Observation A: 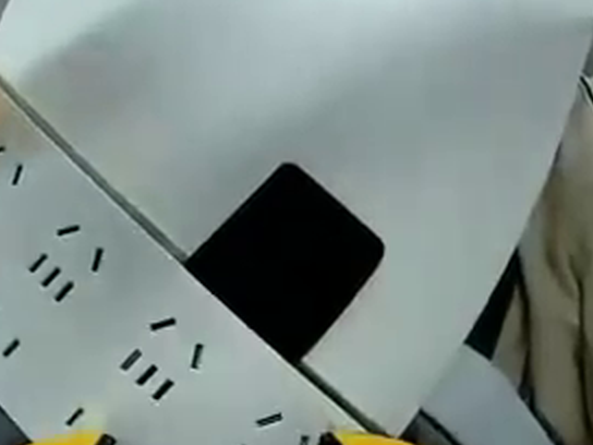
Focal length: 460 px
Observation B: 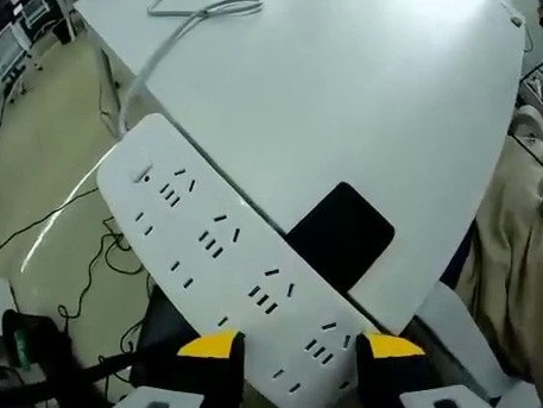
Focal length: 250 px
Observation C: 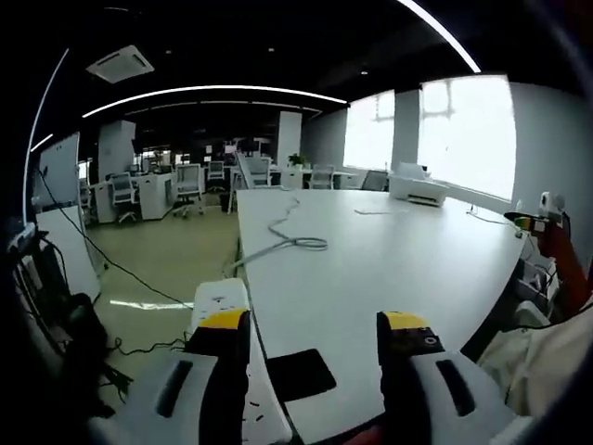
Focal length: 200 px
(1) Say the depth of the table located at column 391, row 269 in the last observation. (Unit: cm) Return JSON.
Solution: {"answer_cm": 33.2}
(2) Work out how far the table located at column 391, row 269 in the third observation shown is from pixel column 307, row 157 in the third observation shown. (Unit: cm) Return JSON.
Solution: {"answer_cm": 645.3}
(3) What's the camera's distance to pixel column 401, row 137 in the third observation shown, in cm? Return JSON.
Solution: {"answer_cm": 298.1}
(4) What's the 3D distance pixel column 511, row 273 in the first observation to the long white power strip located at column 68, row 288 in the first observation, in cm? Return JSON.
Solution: {"answer_cm": 33.6}
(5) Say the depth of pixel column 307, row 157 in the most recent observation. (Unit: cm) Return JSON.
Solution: {"answer_cm": 635.6}
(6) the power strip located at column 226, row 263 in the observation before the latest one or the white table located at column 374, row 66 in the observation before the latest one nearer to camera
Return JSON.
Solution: {"answer": "power strip"}
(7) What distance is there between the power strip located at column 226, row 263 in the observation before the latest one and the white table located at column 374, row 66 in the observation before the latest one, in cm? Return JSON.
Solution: {"answer_cm": 22.3}
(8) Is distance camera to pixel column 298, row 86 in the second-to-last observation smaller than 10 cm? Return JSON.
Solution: {"answer": false}
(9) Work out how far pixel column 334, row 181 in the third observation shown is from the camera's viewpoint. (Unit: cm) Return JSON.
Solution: {"answer_cm": 374.6}
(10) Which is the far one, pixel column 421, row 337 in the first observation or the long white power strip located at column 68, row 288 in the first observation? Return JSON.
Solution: {"answer": "pixel column 421, row 337 in the first observation"}
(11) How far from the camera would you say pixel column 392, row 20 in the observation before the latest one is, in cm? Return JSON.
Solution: {"answer_cm": 24.8}
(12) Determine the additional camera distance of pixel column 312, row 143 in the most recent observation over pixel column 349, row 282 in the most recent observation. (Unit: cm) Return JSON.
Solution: {"answer_cm": 576.2}
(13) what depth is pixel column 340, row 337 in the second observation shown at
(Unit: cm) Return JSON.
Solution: {"answer_cm": 11.7}
